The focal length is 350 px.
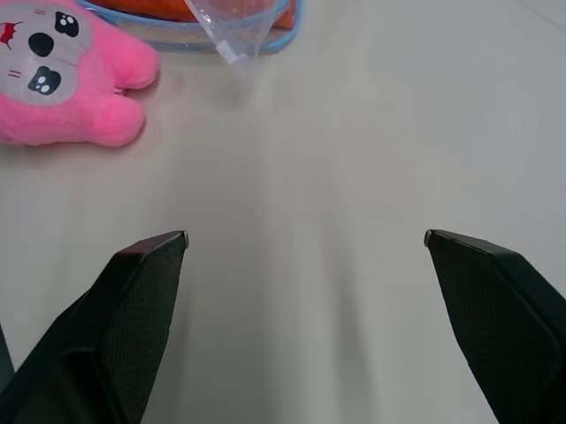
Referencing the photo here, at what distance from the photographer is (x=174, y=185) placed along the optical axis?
0.202 m

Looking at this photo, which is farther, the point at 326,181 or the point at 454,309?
the point at 326,181

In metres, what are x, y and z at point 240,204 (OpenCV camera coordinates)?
(-0.022, -0.004, 0.196)

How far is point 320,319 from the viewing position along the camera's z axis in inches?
6.64

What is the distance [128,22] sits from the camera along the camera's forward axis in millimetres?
234

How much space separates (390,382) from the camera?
15.2 cm

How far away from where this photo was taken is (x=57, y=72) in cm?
17.2

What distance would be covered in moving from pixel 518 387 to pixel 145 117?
22.5 cm

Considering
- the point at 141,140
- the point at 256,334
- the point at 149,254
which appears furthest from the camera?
the point at 141,140

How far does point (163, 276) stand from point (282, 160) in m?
0.136

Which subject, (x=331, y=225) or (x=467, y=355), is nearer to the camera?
(x=467, y=355)

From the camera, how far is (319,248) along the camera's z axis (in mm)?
184

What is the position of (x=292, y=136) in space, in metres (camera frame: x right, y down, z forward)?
(0.008, -0.046, 0.214)

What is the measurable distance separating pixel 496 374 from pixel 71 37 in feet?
0.732

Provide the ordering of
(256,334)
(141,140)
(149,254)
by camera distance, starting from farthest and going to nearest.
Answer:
1. (141,140)
2. (256,334)
3. (149,254)

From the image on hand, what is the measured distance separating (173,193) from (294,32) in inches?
5.52

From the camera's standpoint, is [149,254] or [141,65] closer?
[149,254]

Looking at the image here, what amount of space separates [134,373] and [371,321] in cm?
12.5

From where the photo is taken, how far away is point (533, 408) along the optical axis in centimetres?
6.0

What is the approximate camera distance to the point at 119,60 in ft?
0.641

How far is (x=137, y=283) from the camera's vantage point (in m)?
0.069

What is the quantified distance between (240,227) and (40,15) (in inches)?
5.82

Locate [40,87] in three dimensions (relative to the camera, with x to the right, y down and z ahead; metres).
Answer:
(-0.117, -0.061, 0.168)
